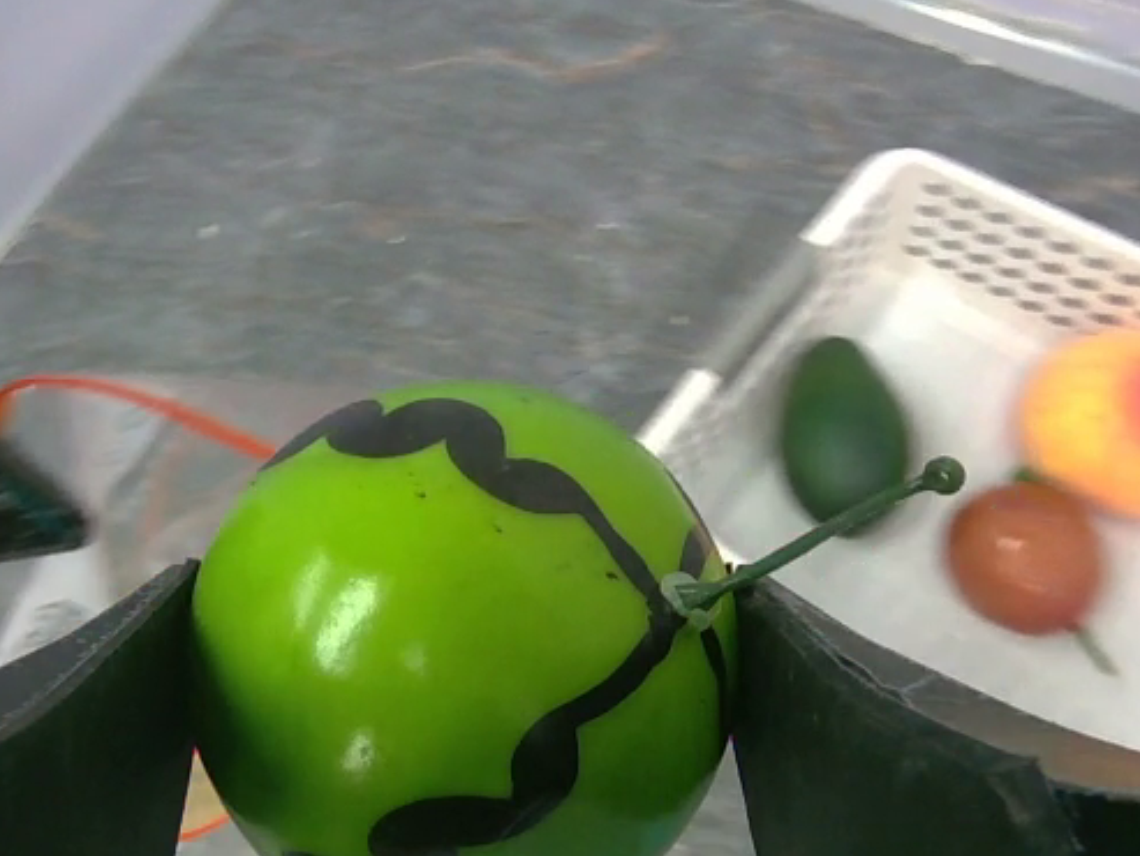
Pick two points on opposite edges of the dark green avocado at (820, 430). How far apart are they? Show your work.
Actual size: about 5.6 cm
Endpoints: (779, 451), (893, 394)
Size in pixels = sqrt((893 - 779)^2 + (451 - 394)^2) = 127 px
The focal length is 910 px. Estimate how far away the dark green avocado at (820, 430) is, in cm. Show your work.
Depth = focal length * actual size / size in pixels = 910 * 5.6 / 127 = 40.1 cm
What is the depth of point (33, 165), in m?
0.721
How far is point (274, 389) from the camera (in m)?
0.561
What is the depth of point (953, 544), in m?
0.387
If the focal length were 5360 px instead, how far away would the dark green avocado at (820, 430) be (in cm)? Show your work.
Depth = focal length * actual size / size in pixels = 5360 * 5.6 / 127 = 236.3 cm
